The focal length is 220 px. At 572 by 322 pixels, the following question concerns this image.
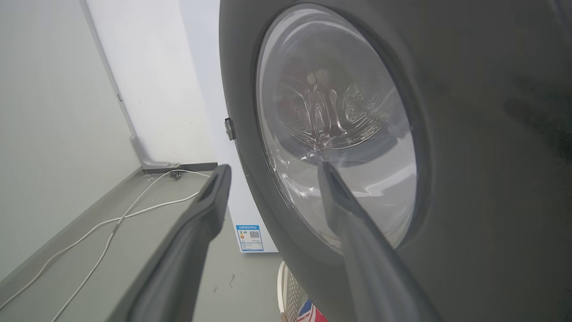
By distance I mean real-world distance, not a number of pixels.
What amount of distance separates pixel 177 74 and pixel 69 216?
73.9 centimetres

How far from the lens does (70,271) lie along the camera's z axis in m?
0.716

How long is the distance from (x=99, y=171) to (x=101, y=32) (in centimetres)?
62.8

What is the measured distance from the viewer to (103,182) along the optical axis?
3.213 feet

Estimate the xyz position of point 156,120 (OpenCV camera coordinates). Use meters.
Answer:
(-0.667, -0.177, 1.132)

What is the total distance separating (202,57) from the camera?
1.416 feet

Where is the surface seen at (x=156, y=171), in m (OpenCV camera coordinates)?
(-0.731, 0.103, 1.246)

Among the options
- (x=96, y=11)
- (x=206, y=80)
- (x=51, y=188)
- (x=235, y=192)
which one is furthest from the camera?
(x=96, y=11)

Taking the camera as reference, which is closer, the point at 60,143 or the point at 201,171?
the point at 60,143

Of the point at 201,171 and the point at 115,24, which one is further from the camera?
the point at 201,171

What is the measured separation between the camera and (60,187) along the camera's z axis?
2.609ft

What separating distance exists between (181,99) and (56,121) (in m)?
0.479

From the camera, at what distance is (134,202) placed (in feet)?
3.439

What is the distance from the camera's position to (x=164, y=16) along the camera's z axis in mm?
915

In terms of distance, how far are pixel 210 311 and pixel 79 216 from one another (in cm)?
73.0

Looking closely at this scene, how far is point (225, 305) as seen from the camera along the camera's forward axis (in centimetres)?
57.4

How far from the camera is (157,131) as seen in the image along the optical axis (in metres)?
1.160

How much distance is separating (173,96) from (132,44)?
0.910 feet

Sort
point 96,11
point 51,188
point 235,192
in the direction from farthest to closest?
point 96,11, point 51,188, point 235,192

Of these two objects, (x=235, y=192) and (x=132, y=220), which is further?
(x=132, y=220)

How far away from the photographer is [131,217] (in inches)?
37.46

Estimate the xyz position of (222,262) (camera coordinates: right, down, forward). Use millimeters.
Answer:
(-198, 349, 697)

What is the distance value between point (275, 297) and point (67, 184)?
2.963ft
